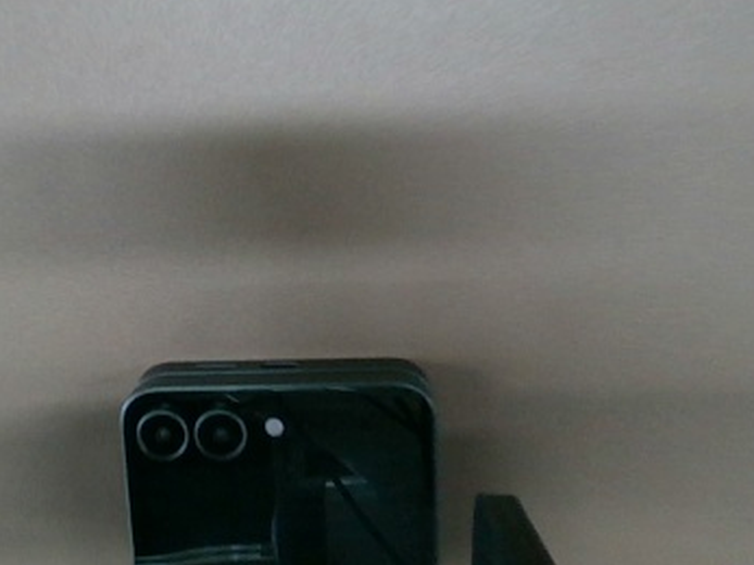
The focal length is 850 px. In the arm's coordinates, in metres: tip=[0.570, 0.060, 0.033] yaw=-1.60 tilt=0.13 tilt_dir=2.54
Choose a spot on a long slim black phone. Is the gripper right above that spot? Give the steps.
Long slim black phone: pixel (281, 476)
Where the gripper would land: (240, 460)
Error right in the picture ≈ 0.009 m
Error up in the picture ≈ -0.004 m
Picture right, in the arm's axes = (cos(yaw), sin(yaw)) = (cos(-1.60), sin(-1.60)) = (-0.029, -1.000)
Picture up, in the arm's axes = (-sin(yaw), cos(yaw)) = (1.000, -0.029)
Move = error right × picture right + error up × picture up = 0.009 × (-0.029, -1.000) + (-0.004) × (1.000, -0.029) = (-0.004, -0.009) m
New position = tip + move = (0.570, 0.060) + (-0.004, -0.009) = (0.566, 0.051) m
Distance to move = √((-0.004)² + (-0.009)²) = 0.010 m
Lined up (within 0.02 m)? 0.010 < 0.02, so yes
